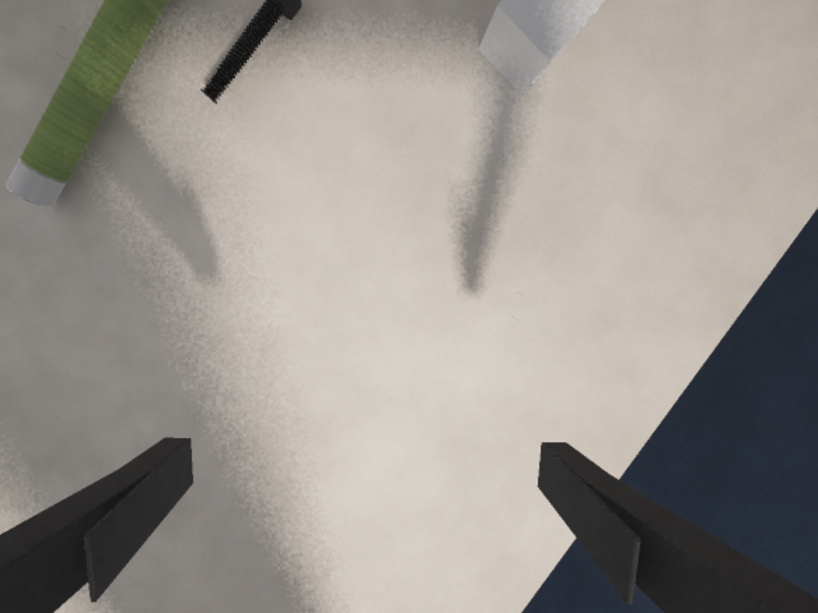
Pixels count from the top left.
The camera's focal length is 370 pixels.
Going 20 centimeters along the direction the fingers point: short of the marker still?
nope
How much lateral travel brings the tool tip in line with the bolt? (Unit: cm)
left: 4.7
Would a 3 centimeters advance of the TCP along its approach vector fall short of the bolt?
yep
